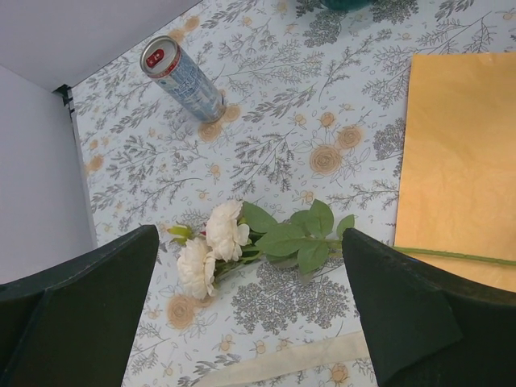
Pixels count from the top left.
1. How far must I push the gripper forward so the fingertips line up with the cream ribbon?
around 1.3 centimetres
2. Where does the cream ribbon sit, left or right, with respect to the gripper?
right
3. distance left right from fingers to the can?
left: 9.6 centimetres
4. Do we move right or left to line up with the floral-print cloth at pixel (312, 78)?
right
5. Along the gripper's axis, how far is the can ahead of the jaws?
around 26.2 centimetres
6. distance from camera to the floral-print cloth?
around 43.8 centimetres
